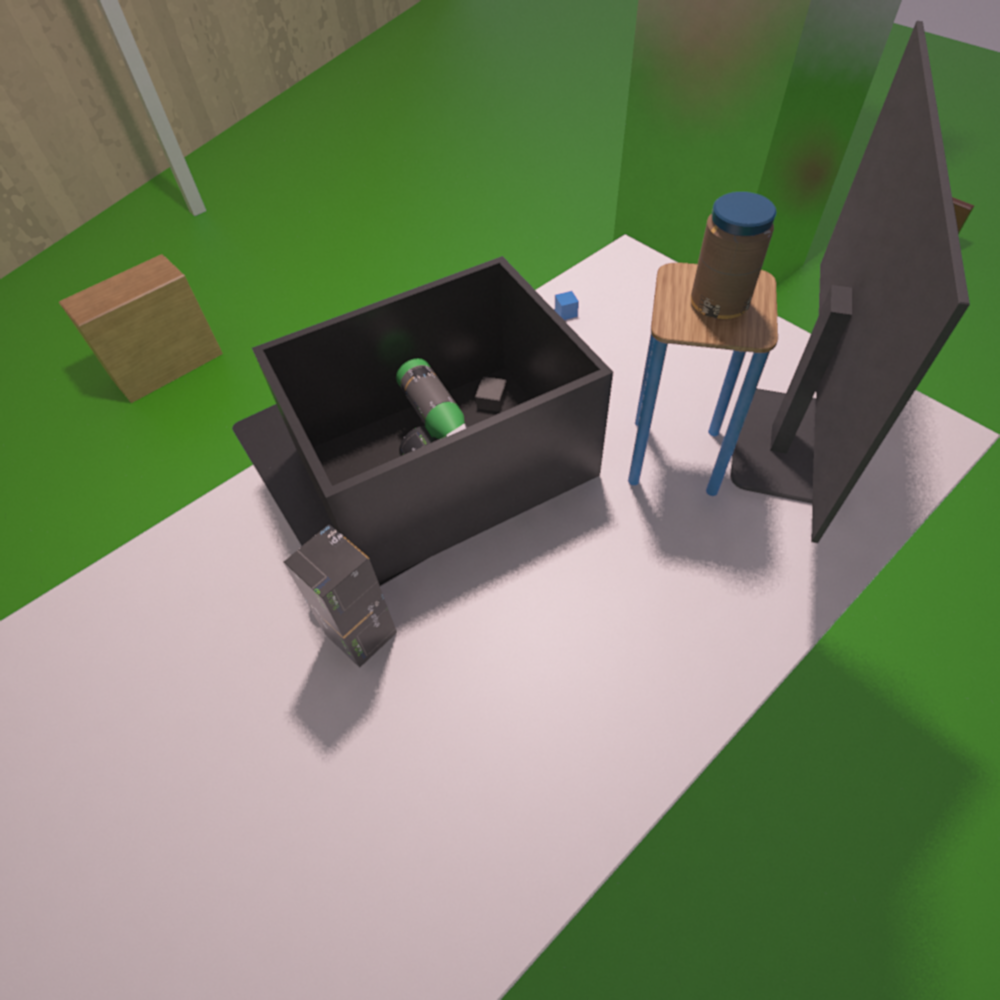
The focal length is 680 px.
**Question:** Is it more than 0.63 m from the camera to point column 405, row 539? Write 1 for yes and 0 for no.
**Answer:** 1

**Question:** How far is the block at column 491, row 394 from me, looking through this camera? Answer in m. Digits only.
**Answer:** 1.129

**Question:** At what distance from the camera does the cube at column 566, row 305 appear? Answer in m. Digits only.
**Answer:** 1.257

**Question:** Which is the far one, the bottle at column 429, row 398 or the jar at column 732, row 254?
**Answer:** bottle

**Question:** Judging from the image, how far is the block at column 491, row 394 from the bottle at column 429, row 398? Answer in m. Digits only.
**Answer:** 0.158

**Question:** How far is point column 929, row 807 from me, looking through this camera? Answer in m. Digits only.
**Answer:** 1.569

